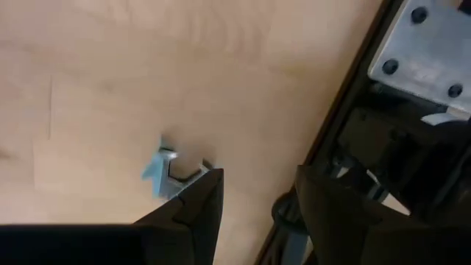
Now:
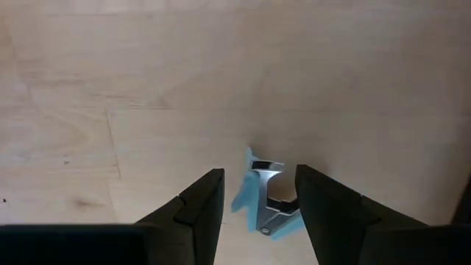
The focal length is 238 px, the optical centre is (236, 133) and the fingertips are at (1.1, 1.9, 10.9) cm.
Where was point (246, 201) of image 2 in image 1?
[153, 172]
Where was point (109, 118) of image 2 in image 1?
[52, 86]
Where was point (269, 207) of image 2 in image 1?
[170, 179]
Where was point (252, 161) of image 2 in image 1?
[160, 146]
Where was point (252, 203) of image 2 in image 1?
[157, 174]
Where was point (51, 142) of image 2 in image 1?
out of view
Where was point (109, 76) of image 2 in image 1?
[63, 53]
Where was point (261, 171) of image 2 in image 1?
[167, 154]
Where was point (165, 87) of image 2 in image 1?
[109, 76]
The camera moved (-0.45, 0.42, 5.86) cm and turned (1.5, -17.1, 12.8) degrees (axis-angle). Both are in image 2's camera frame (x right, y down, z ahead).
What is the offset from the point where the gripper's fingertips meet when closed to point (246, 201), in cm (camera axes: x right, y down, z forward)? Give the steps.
Match in image 1: (153, 172)
Lens distortion: small
Corrected for the turn = (153, 172) rotated by (-1.5, 17.1, -12.8) degrees = (237, 185)
Shift in y = 185 − 201 = -16 px
Pixels from centre = 185 − 133 = 52 px
Depth = (focal length × move down − pixels from centre × move ahead) ÷ shift = (238 × 0.42 − 52 × 5.86) ÷ (-16) = (99.96 − 304.72) ÷ (-16) = -204.76 ÷ (-16) = 12.8 cm
Right of the camera = (x − centre x) × depth ÷ focal length = (246 − 236) × 12.8 ÷ 238 = 0.5 cm
Down from the camera = (y − centre y) × depth ÷ focal length = (201 − 133) × 12.8 ÷ 238 = 3.7 cm
Offset = (right, down, depth) − fingertips = (0.5, 3.7, 12.8) − (1.1, 1.9, 10.9) = (-0.6, 1.8, 1.9) cm
Is that point where the fingertips would close? no
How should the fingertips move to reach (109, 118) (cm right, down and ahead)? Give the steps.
Match in image 1: (52, 86)
Lens distortion: small
Corrected for the turn = (52, 86) rotated by (-1.5, 17.1, -12.8) degrees = (142, 127)
Shift in x = 142 − 109 = 33 px
Pixels from centre = 142 − 236 = -94 px
Depth = (focal length × move right − pixels from centre × move ahead) ÷ shift = (238 × (-0.45) − (-94) × 5.86) ÷ 33 = (-107.1 − (-550.84)) ÷ 33 = 443.74 ÷ 33 = 13.4 cm
Right of the camera = (x − centre x) × depth ÷ focal length = (109 − 236) × 13.4 ÷ 238 = -7.2 cm
Down from the camera = (y − centre y) × depth ÷ focal length = (118 − 133) × 13.4 ÷ 238 = -0.8 cm
Offset = (right, down, depth) − fingertips = (-7.2, -0.8, 13.4) − (1.1, 1.9, 10.9) = (-8.3, -2.7, 2.5) cm
Is that point where the fingertips would close? no
